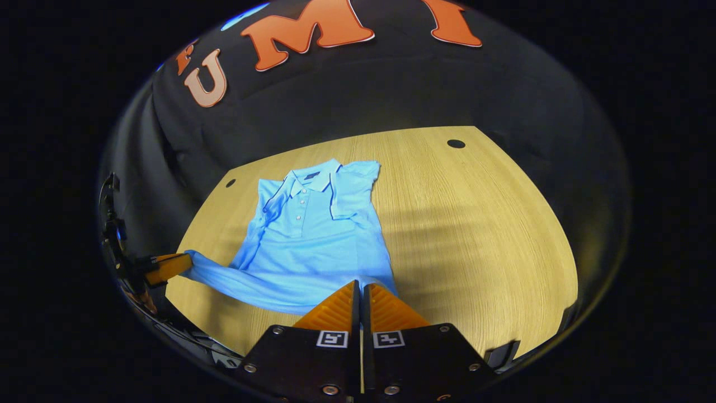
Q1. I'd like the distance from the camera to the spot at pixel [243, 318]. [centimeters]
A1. 20.1

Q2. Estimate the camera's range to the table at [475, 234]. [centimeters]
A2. 23.4

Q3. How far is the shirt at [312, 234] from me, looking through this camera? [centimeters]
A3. 30.3

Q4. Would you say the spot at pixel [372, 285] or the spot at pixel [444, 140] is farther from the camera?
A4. spot at pixel [444, 140]

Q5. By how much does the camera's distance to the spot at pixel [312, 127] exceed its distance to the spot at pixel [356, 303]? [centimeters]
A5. 41.8

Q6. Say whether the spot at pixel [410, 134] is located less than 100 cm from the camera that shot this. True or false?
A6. true

